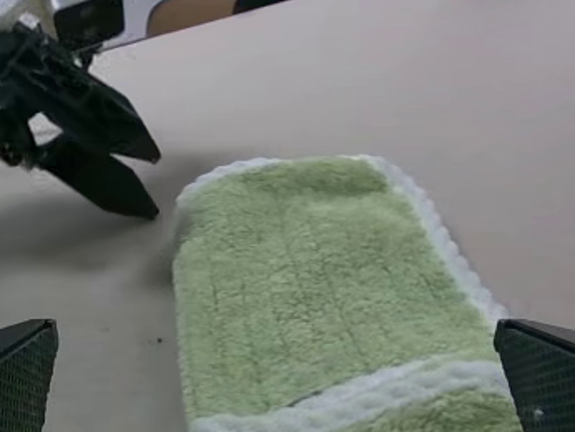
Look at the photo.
farther item, the surface at (73,220) vs the surface at (198,409): surface at (73,220)
viewer distance to the surface at (532,311) (cm): 24.7
distance from camera to the surface at (421,231) (cm): 29.2
camera-to-surface at (253,303) distance (cm): 25.7
